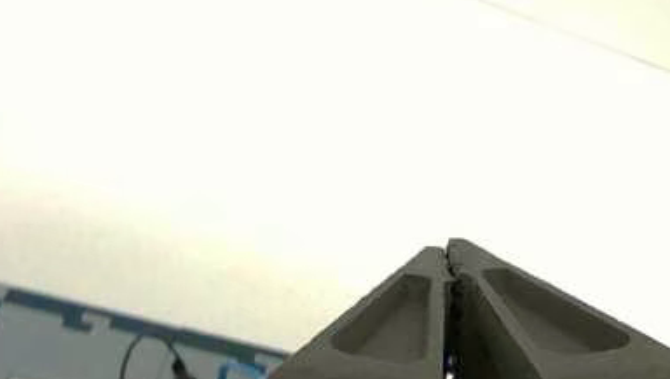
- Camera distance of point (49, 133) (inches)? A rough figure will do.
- ~24 inches
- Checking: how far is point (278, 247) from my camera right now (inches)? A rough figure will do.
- ~22 inches
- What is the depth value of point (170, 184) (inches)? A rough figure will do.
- ~23 inches
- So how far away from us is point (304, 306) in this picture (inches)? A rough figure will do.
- ~21 inches
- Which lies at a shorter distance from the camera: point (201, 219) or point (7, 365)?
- point (7, 365)
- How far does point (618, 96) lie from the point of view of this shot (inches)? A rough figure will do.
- ~26 inches
